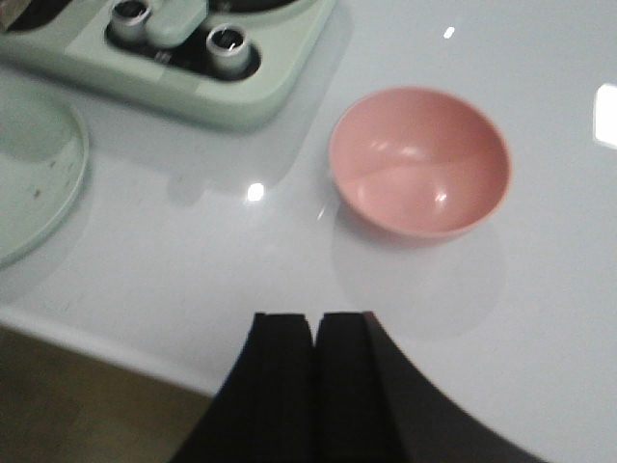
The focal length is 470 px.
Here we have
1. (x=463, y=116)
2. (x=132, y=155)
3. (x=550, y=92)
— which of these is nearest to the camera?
(x=463, y=116)

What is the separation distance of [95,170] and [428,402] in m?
0.388

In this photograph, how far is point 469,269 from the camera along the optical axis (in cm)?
37.4

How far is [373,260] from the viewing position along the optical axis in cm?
37.5

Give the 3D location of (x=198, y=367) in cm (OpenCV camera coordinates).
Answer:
(-7.3, 10.1, 32.6)

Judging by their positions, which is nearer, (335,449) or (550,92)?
(335,449)

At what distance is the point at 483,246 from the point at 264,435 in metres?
0.348

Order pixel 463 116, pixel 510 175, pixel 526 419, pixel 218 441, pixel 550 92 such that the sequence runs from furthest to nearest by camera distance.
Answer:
pixel 550 92 > pixel 463 116 > pixel 510 175 > pixel 526 419 > pixel 218 441

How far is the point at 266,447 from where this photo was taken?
0.226 feet

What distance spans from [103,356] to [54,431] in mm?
903

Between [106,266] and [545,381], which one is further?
[106,266]

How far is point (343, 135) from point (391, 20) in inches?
8.85

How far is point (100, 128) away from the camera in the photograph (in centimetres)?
42.5

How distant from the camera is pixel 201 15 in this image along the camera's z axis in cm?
36.9

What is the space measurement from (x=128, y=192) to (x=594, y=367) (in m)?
0.377

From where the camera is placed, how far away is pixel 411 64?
490mm

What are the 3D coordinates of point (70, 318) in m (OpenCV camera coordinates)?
(-0.166, 0.070, 0.339)

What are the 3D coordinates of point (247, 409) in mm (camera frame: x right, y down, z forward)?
(-9, 30, 77)

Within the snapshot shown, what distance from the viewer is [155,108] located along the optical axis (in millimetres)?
439

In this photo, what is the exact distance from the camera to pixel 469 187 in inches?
14.99

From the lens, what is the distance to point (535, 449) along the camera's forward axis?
30.9 cm

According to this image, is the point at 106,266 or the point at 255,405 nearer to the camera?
the point at 255,405

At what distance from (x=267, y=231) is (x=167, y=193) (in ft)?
0.297
